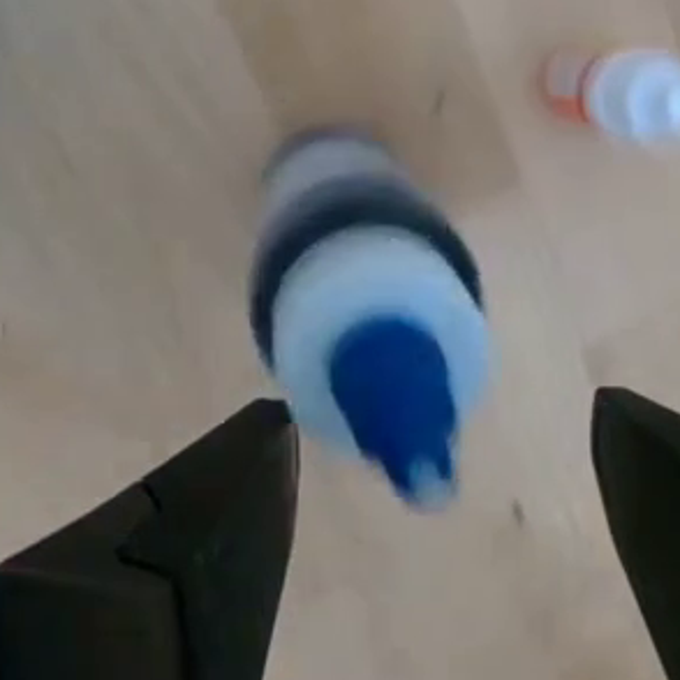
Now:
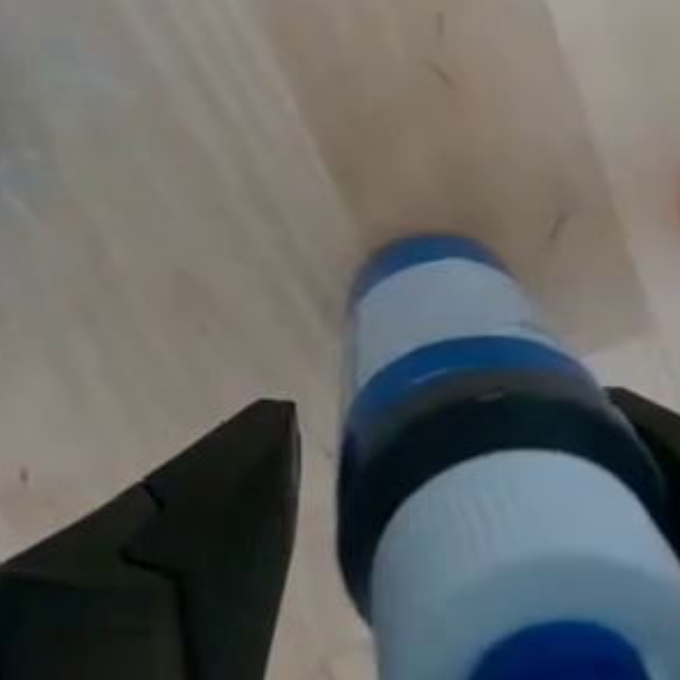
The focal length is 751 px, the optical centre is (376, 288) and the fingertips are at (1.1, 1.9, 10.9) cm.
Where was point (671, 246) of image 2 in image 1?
[532, 113]
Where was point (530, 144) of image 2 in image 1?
[415, 37]
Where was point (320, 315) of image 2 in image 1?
[248, 185]
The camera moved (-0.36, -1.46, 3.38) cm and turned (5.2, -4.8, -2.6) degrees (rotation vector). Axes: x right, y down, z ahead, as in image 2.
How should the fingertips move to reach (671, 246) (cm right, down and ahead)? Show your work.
In image 1: (532, 113)
Lens distortion: small
With the camera's turn undone = (532, 113) rotated by (-5.2, 4.8, 2.6) degrees = (602, 189)
Shift in x = 602 − 671 = -69 px
Pixels from centre = 602 − 376 = 226 px
Depth = (focal length × move right − pixels from centre × move ahead) / shift = (751 × (-0.36) − 226 × 3.38) / (-69) = (-270.36 − 763.88) / (-69) = -1034.24 / (-69) = 15.0 cm
Right of the camera = (x − centre x) × depth / focal length = (671 − 376) × 15.0 / 751 = 5.9 cm
Down from the camera = (y − centre y) × depth / focal length = (246 − 288) × 15.0 / 751 = -0.8 cm
Offset = (right, down, depth) − fingertips = (5.9, -0.8, 15.0) − (1.1, 1.9, 10.9) = (4.8, -2.7, 4.1) cm
Would the fingertips close on that exact spot? no
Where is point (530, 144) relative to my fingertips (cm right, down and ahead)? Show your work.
In image 1: (415, 37)
Lens distortion: small
With the camera's turn undone = (415, 37) rotated by (-5.2, 4.8, 2.6) degrees = (486, 112)
Shift in x = 486 − 530 = -44 px
Pixels from centre = 486 − 376 = 110 px
Depth = (focal length × move right − pixels from centre × move ahead) / shift = (751 × (-0.36) − 110 × 3.38) / (-44) = (-270.36 − 371.8) / (-44) = -642.16 / (-44) = 14.6 cm
Right of the camera = (x − centre x) × depth / focal length = (530 − 376) × 14.6 / 751 = 3.0 cm
Down from the camera = (y − centre y) × depth / focal length = (144 − 288) × 14.6 / 751 = -2.8 cm
Offset = (right, down, depth) − fingertips = (3.0, -2.8, 14.6) − (1.1, 1.9, 10.9) = (1.9, -4.7, 3.7) cm
Would the fingertips close on that exact spot? no
